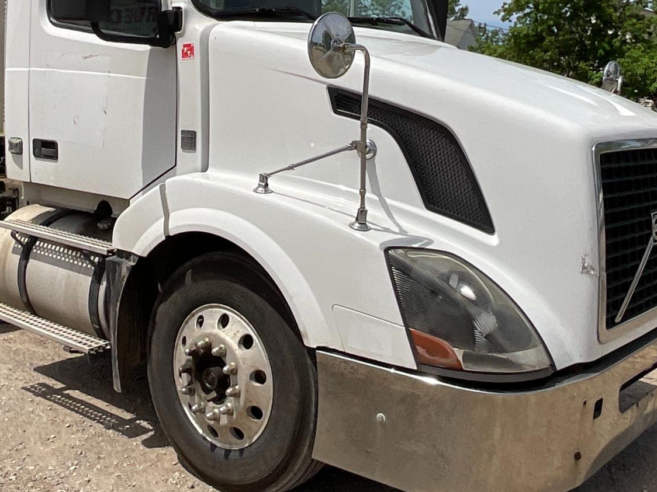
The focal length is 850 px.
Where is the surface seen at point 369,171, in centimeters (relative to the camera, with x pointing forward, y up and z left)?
(328, 29, -16)

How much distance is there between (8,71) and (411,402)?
3150mm

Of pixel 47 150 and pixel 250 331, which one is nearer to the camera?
pixel 250 331

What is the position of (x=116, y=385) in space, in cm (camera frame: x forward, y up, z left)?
(406, -66, 101)

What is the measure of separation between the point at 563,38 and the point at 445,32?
30.5m

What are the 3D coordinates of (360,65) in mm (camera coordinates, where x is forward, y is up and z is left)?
(3365, 723, -128)

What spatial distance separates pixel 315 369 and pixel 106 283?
133 cm

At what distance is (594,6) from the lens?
109 ft

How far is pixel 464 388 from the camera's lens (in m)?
2.90

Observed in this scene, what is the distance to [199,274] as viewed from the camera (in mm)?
3653

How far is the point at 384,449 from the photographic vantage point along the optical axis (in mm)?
3081

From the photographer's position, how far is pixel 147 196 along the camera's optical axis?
12.5ft

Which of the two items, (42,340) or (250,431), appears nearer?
(250,431)

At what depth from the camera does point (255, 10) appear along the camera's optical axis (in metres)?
3.84

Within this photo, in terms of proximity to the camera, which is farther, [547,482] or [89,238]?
[89,238]

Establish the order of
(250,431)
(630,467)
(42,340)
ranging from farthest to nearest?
(42,340) > (630,467) > (250,431)

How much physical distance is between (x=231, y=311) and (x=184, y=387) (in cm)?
46

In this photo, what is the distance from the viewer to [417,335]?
295 cm

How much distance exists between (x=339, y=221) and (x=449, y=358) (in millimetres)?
632

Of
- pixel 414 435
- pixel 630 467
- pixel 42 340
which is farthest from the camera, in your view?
pixel 42 340

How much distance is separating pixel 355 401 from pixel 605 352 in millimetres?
928

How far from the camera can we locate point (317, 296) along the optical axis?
3.16 meters

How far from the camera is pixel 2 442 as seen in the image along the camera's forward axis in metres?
4.14
